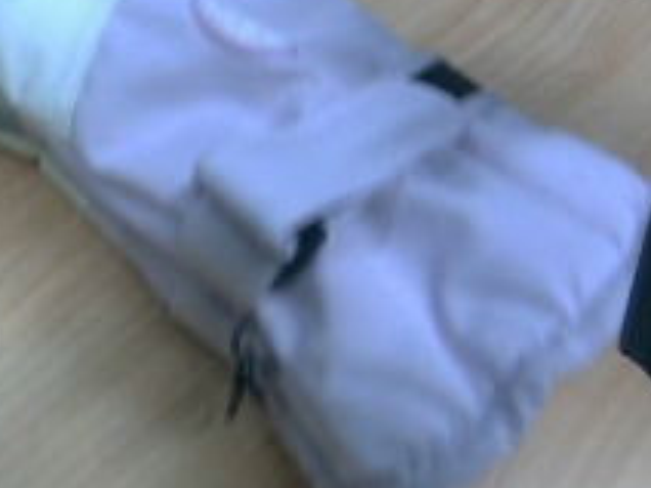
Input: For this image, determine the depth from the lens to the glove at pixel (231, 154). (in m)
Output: ~0.140 m
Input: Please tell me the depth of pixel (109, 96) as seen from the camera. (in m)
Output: ~0.161 m
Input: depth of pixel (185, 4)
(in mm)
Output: ~169 mm
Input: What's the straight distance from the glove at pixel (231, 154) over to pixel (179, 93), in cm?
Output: ~3.4 cm
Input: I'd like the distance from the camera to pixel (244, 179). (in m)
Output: ~0.136 m
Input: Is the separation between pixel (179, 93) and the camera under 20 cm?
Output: yes
